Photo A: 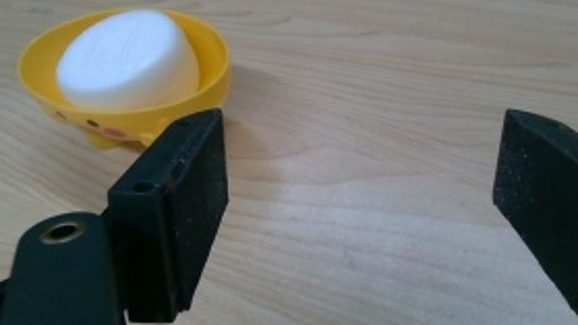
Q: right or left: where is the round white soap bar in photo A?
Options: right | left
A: left
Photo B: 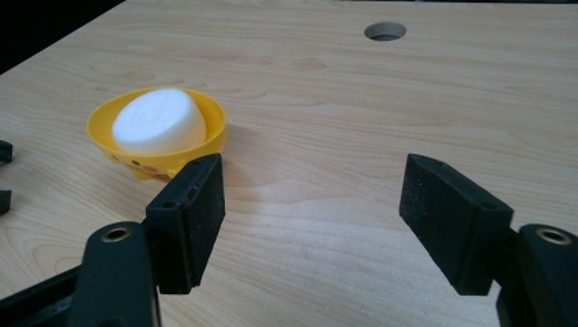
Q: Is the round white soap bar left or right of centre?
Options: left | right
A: left
